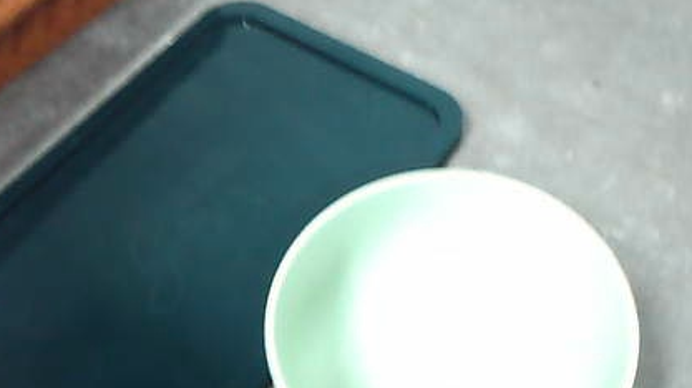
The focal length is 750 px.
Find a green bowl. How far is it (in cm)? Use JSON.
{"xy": [452, 332], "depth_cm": 33.6}
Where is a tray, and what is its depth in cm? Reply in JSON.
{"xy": [77, 337], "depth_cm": 32.3}
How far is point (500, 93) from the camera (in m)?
0.404
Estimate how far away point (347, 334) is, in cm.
33.0
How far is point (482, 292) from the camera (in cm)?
34.7
